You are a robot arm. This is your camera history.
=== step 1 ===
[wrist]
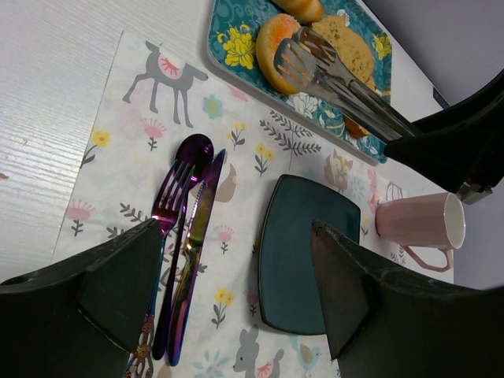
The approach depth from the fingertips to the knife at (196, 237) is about 78mm.
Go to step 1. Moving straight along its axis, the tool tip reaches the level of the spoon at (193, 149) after 133mm.
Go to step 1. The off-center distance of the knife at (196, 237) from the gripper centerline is 43mm to the left.
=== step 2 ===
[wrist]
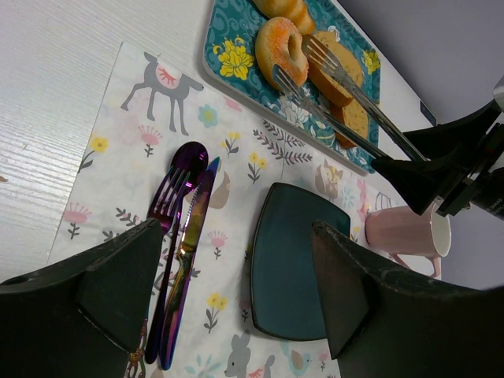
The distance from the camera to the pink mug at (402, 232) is 473mm.
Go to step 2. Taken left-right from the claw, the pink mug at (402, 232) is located 244mm to the right.
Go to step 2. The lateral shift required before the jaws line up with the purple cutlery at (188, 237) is 54mm to the left.
